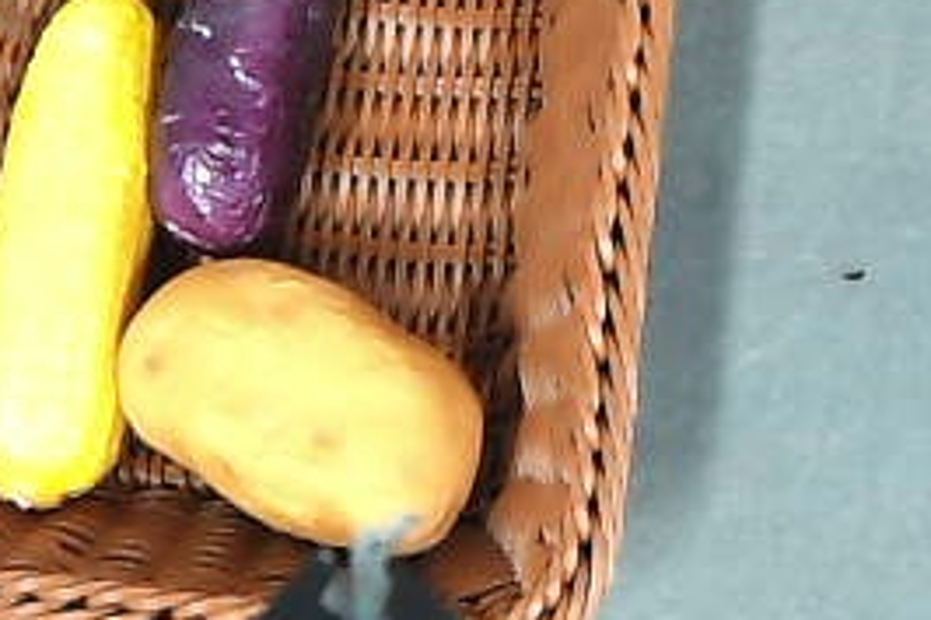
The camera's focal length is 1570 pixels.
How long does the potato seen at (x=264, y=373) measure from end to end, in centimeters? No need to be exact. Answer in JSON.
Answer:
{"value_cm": 9}
